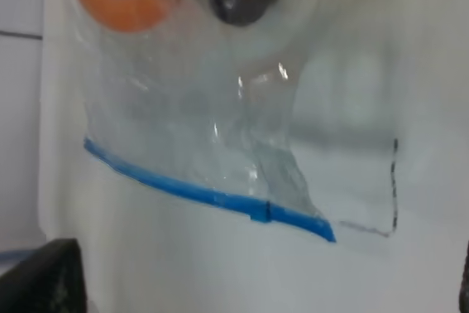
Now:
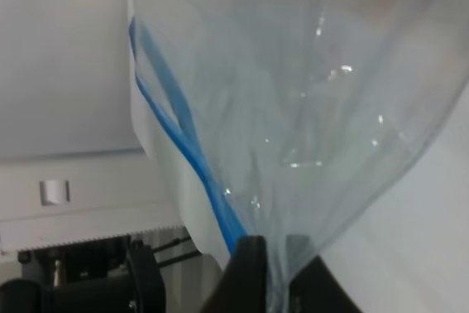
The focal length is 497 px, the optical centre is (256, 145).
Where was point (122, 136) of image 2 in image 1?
[27, 240]
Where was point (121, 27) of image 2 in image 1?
[33, 135]
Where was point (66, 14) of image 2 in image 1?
out of view
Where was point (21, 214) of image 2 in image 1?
out of view
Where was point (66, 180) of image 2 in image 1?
out of view
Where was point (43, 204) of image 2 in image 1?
out of view
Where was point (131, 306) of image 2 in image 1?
on the gripper
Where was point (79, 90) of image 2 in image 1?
out of view
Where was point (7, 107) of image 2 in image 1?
out of view
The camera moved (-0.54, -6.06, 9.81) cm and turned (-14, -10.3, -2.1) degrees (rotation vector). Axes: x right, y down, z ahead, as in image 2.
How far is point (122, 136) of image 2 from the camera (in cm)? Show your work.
Match in image 1: (27, 240)
Lens distortion: small
Corrected for the turn = (27, 240) rotated by (14, 10.3, 2.1) degrees = (130, 109)
Disparity in y = 109 - 136 = -27 px
Pixels from centre = 109 - 145 = -36 px
Depth = (focal length * move down - pixels from centre * move ahead) / disparity = (497 * (-6.06) - (-36) * 9.81) / (-27) = (-3011.82 - (-353.16)) / (-27) = -2658.66 / (-27) = 98.5 cm
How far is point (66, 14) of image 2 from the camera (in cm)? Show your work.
Match in image 1: out of view, so can't triangulate
Depth: about 81.2 cm
